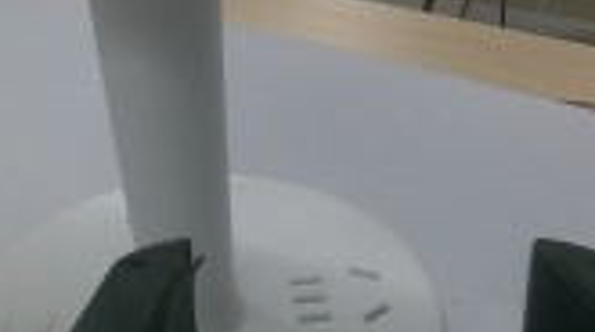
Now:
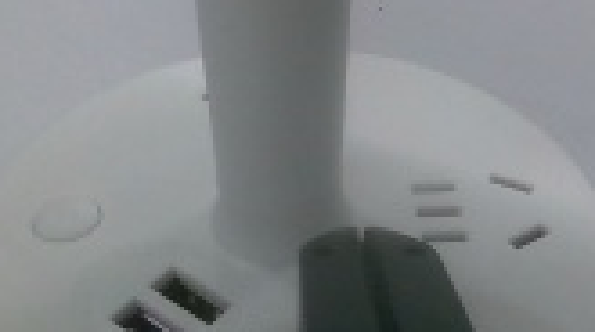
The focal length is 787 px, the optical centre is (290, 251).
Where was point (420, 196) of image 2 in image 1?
[296, 288]
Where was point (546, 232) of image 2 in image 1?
[389, 308]
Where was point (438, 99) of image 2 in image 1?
[310, 210]
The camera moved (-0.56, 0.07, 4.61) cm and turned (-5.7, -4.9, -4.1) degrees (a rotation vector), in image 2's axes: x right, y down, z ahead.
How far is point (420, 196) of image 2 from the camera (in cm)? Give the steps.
Same point in image 1: (296, 288)
Lens distortion: small
With the camera's turn undone = (296, 288) rotated by (5.7, 4.9, 4.1) degrees = (364, 212)
Shift in x = 364 − 420 = -56 px
Pixels from centre = 364 − 290 = 74 px
Depth = (focal length × move right − pixels from centre × move ahead) / shift = (787 × (-0.56) − 74 × 4.61) / (-56) = (-440.72 − 341.14) / (-56) = -781.86 / (-56) = 14.0 cm
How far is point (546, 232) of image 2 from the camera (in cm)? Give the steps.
Same point in image 1: (389, 308)
Lens distortion: small
With the camera's turn undone = (389, 308) rotated by (5.7, 4.9, 4.1) degrees = (456, 239)
Shift in x = 456 − 546 = -90 px
Pixels from centre = 456 − 290 = 166 px
Depth = (focal length × move right − pixels from centre × move ahead) / shift = (787 × (-0.56) − 166 × 4.61) / (-90) = (-440.72 − 765.26) / (-90) = -1205.98 / (-90) = 13.4 cm
